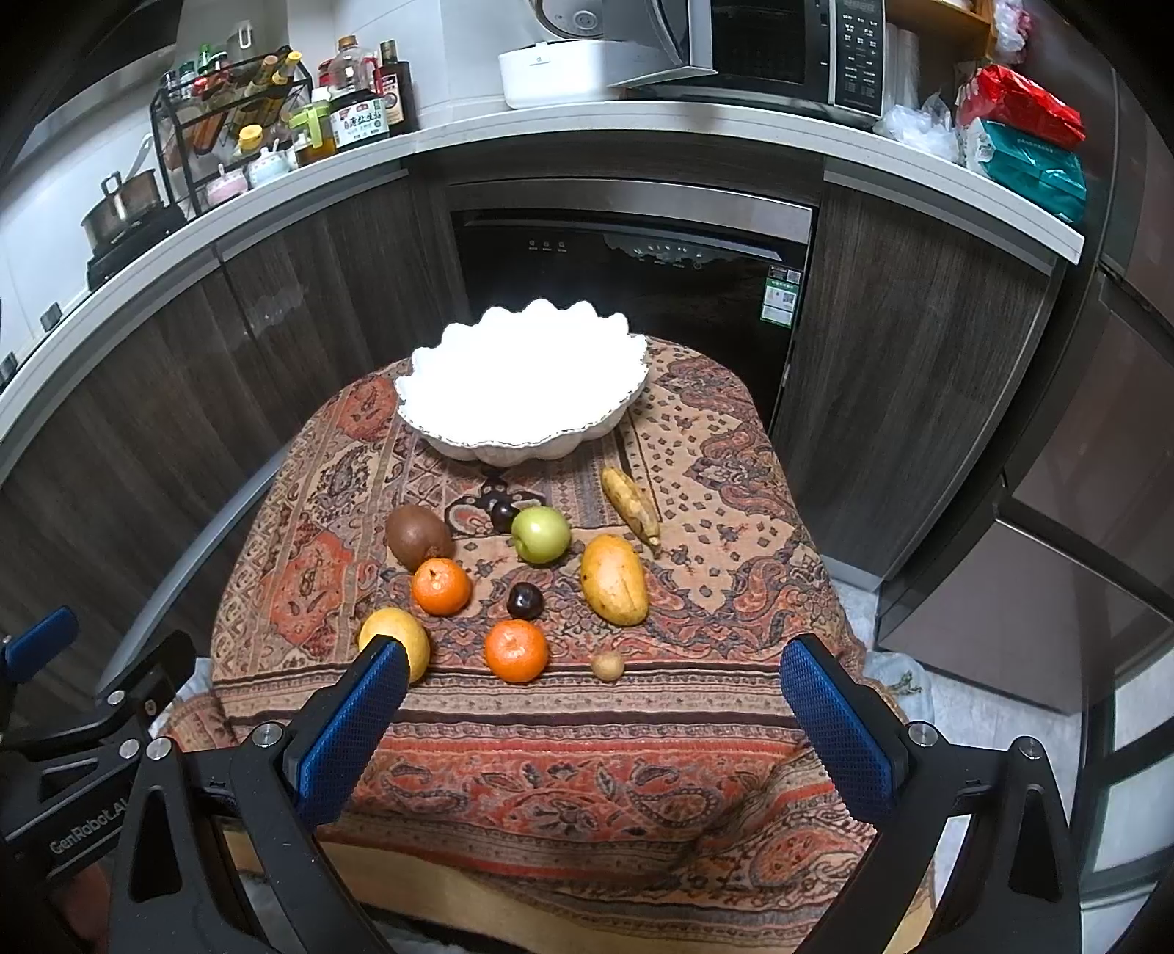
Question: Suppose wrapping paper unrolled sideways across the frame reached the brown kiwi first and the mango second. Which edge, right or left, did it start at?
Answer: left

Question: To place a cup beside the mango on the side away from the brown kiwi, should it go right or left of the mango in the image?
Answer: right

